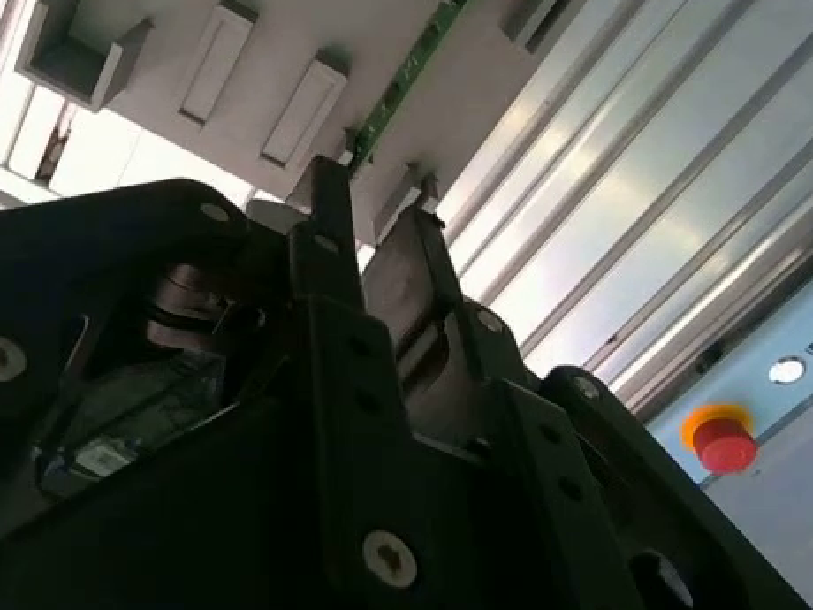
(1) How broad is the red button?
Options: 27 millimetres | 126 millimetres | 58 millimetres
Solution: 27 millimetres
